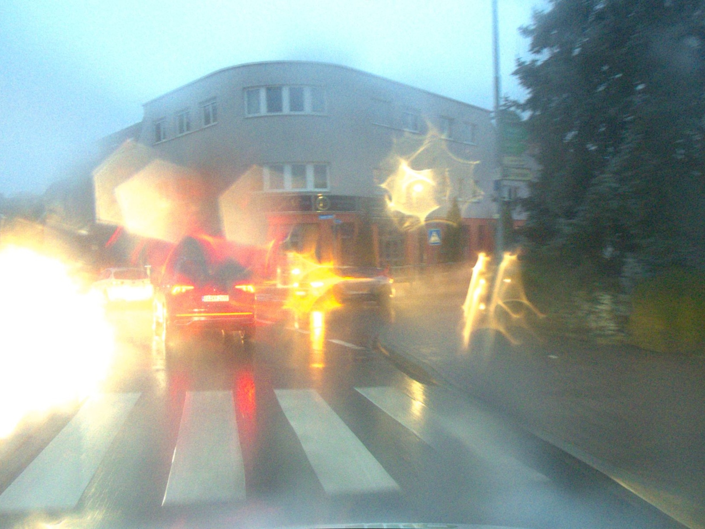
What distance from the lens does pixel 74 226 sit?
205 feet

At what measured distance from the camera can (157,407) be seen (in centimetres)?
772

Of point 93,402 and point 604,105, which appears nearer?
point 93,402

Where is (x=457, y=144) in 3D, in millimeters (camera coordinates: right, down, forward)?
(6540, -7130, 44246)

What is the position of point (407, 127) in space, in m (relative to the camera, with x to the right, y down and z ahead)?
(3.14, -7.36, 40.11)

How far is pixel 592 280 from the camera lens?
15623 millimetres

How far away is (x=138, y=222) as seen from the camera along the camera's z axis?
145 feet

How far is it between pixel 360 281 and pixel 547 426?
1998 centimetres

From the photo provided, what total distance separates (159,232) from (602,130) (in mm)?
30489

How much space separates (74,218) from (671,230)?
56.1 m

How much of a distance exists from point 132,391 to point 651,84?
431 inches

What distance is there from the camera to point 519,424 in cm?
694

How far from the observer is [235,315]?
13432mm

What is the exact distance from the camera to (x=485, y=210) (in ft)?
154

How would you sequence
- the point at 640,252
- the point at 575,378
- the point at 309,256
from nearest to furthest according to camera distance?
the point at 575,378, the point at 640,252, the point at 309,256

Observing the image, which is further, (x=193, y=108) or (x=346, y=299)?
(x=193, y=108)

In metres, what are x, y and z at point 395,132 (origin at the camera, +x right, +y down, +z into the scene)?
(2.34, -6.86, 38.69)

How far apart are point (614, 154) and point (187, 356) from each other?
31.8ft

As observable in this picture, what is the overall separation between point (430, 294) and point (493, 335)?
79.4ft

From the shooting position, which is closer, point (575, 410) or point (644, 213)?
point (575, 410)

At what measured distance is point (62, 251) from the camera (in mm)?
61332

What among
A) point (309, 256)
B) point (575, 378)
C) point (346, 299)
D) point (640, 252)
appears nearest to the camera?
point (575, 378)

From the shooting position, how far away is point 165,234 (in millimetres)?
41735
